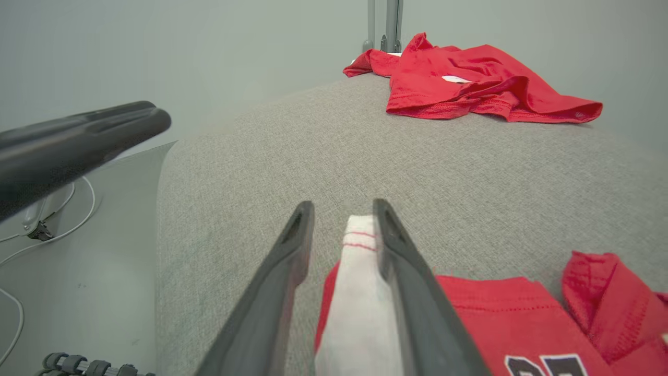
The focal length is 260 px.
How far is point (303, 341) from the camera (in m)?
0.153
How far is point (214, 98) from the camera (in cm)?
83.4
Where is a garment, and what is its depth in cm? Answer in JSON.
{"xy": [451, 81], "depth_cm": 32.4}
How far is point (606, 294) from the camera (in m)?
0.116
